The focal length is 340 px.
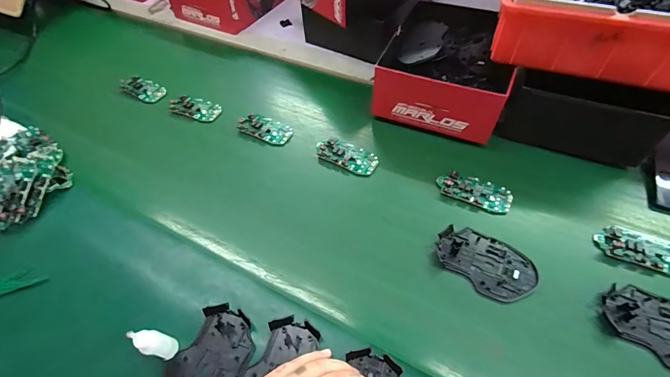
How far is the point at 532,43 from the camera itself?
1.495 feet

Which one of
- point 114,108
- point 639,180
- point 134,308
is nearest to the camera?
point 134,308

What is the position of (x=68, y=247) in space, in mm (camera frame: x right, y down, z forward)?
(-352, 79, 455)

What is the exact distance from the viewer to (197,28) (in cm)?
77.8

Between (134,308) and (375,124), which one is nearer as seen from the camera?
(134,308)

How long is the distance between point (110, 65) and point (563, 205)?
87.2cm

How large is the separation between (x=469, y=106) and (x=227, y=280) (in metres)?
0.395

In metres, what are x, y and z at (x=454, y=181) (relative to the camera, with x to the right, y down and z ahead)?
(0.169, -0.010, 0.485)

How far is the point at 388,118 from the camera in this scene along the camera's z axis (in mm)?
557

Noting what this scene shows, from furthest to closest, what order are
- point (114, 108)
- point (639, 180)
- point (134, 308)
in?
point (114, 108), point (639, 180), point (134, 308)

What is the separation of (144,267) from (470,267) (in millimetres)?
404

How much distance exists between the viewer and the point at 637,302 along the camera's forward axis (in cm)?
37.8

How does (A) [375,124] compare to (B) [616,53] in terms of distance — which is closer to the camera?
(B) [616,53]

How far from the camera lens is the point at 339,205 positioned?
0.499m

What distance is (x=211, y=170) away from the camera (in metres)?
0.552

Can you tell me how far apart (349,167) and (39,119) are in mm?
583

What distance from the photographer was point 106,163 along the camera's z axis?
1.869 feet

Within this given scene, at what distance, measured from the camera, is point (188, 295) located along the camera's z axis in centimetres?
41.2

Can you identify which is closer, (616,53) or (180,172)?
(616,53)

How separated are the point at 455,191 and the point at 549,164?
15.9cm

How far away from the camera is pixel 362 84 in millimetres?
636

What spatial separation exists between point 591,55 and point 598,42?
0.062 feet

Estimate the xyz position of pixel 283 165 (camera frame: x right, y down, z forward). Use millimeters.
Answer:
(-80, -37, 540)
